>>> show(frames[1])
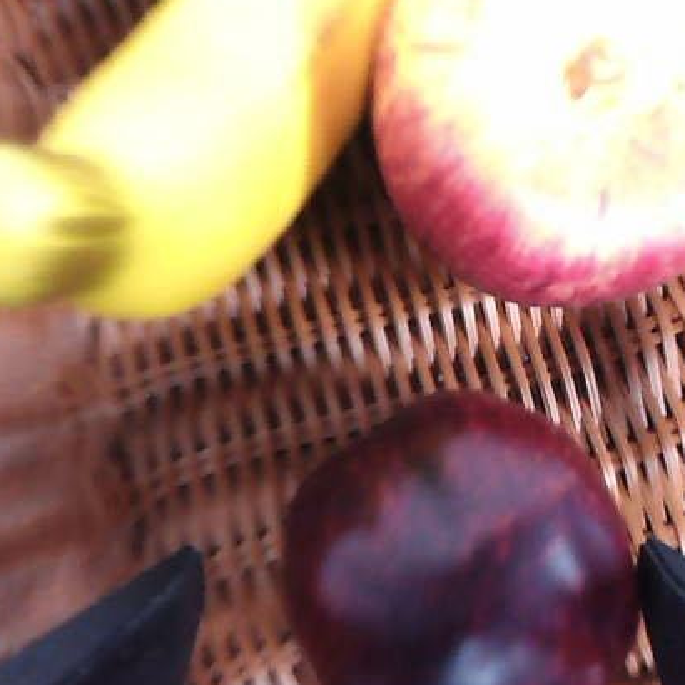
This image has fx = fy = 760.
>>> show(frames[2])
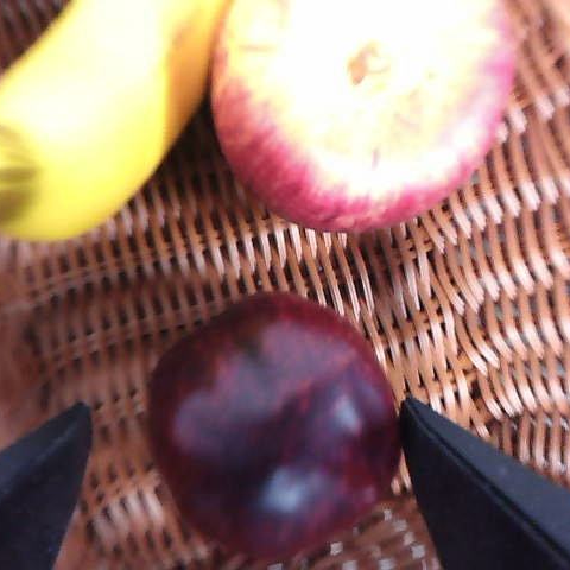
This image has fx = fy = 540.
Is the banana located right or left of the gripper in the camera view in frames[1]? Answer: Left.
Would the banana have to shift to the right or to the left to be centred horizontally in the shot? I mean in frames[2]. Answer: Right.
